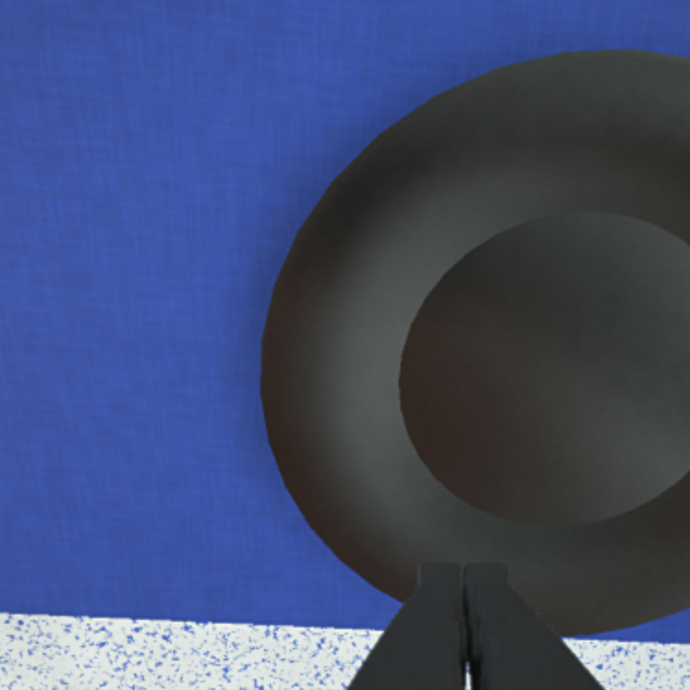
the plate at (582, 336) alignment move from the tool axis = 0.054 m to the right; 0.019 m up
three-part end effector move to the spot at (107, 124) = 0.117 m to the left; 0.097 m up; 0.115 m forward
end effector lateral offset to the spot at (259, 515) = 0.083 m to the left
gripper advance to level with the plate = 0.116 m
the spot at (259, 515) distance along gripper axis = 0.121 m
